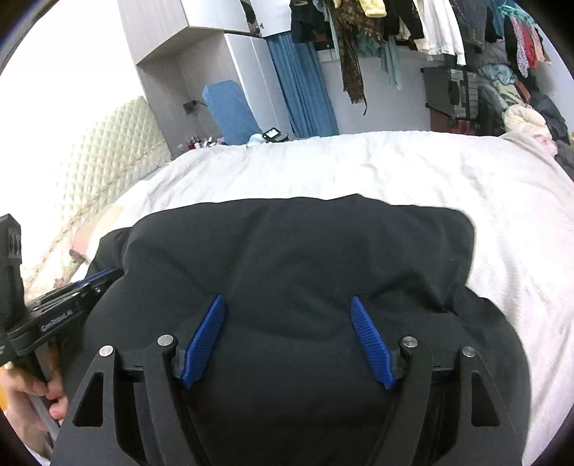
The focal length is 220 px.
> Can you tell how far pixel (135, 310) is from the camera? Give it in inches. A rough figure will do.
4 in from the camera.
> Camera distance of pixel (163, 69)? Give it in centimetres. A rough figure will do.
That's 95 cm.
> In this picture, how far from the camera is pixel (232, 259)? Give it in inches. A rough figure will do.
Roughly 5 in.
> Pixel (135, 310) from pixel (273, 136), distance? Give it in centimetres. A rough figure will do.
They're about 110 cm apart.
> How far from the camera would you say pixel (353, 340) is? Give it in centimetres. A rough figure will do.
The depth is 10 cm.
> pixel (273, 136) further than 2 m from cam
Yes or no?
No
